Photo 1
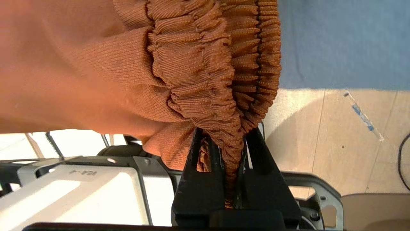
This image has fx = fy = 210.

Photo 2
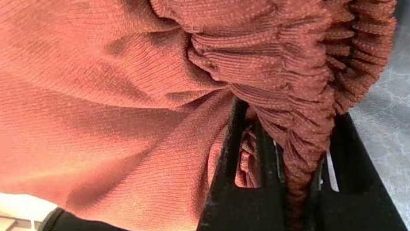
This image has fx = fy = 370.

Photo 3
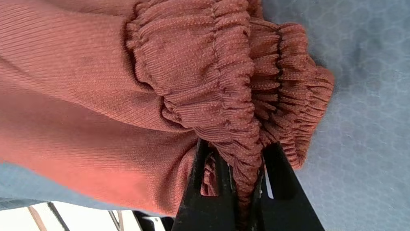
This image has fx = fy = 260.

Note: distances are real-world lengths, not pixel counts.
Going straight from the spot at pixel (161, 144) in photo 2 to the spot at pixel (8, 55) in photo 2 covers 0.06 meters.
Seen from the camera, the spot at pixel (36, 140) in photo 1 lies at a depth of 1.39 meters.
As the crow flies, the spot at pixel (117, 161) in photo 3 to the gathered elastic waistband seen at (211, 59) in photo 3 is 0.08 meters.
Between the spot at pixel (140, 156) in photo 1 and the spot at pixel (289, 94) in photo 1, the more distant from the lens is the spot at pixel (289, 94) in photo 1.
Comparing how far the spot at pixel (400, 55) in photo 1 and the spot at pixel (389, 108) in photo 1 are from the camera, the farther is the spot at pixel (389, 108) in photo 1.
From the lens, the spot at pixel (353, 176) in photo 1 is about 0.82 meters away.
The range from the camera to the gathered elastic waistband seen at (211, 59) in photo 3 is 0.09 meters.
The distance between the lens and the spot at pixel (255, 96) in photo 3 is 0.10 meters.
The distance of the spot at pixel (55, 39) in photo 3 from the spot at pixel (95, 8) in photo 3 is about 0.02 meters.
